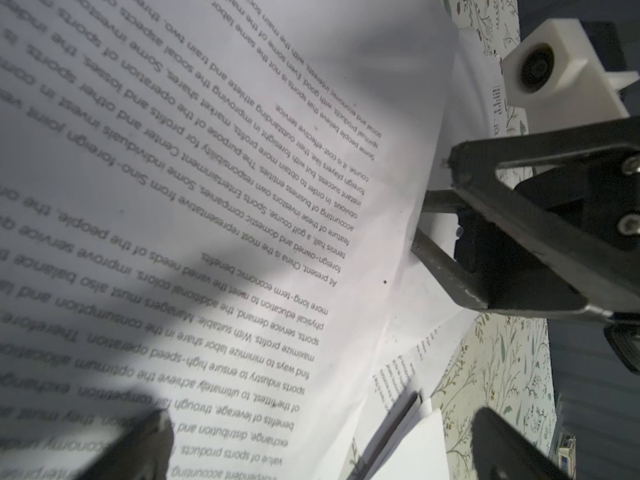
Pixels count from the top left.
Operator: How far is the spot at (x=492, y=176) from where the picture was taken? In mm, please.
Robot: 108 mm
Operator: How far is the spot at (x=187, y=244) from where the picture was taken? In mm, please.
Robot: 102 mm
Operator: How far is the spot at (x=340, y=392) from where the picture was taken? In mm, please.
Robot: 150 mm
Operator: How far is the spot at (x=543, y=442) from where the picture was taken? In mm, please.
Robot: 467 mm
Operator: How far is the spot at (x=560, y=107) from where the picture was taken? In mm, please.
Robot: 158 mm
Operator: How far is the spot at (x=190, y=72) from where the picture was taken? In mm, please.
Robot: 104 mm
